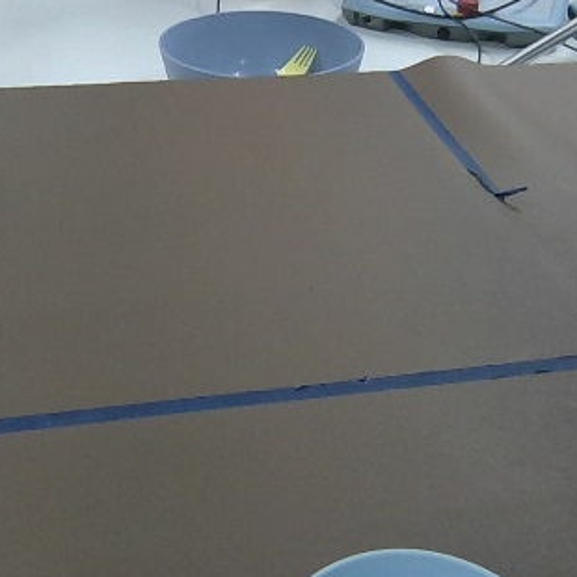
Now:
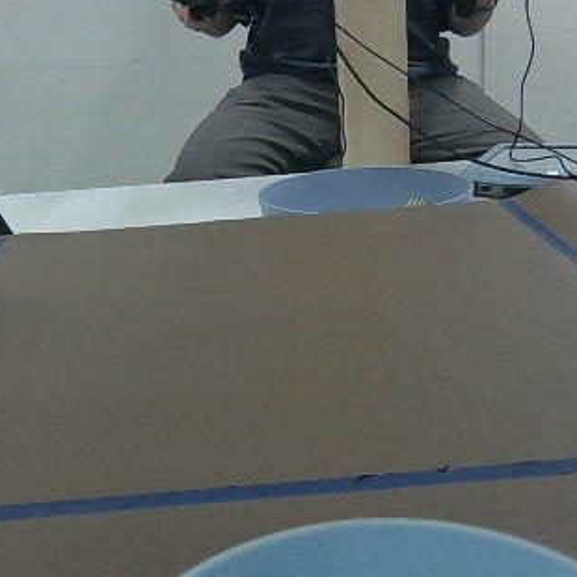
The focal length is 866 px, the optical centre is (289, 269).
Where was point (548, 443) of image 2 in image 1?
[440, 355]
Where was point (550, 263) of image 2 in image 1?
[437, 157]
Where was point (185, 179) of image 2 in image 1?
out of view
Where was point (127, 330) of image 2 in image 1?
[73, 224]
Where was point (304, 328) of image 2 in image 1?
[233, 227]
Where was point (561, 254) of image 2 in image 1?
[445, 145]
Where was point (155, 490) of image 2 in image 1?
[140, 400]
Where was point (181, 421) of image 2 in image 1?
[146, 330]
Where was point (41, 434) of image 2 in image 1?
[27, 343]
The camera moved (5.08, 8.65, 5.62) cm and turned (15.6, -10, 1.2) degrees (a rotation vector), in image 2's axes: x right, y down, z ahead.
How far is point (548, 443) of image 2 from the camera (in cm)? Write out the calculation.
Match in image 1: (440, 355)
Lens distortion: small
Without the rotation = (440, 355) rotated by (-15.6, 10, -1.2) degrees = (625, 612)
Disparity in y = 612 − 443 = 169 px
Pixels from centre = 612 − 269 = 343 px
Depth = (focal length × move down − pixels from centre × move ahead) / disparity = (866 × 8.65 − 343 × 5.62) / 169 = (7490.9 − 1927.66) / 169 = 5563.24 / 169 = 32.9 cm
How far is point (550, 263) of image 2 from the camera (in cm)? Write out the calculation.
Match in image 1: (437, 157)
Lens distortion: small
Without the rotation = (437, 157) rotated by (-15.6, 10, -1.2) degrees = (600, 390)
Disparity in y = 390 − 263 = 127 px
Pixels from centre = 390 − 269 = 121 px
Depth = (focal length × move down − pixels from centre × move ahead) / disparity = (866 × 8.65 − 121 × 5.62) / 127 = (7490.9 − 680.02) / 127 = 6810.88 / 127 = 53.6 cm
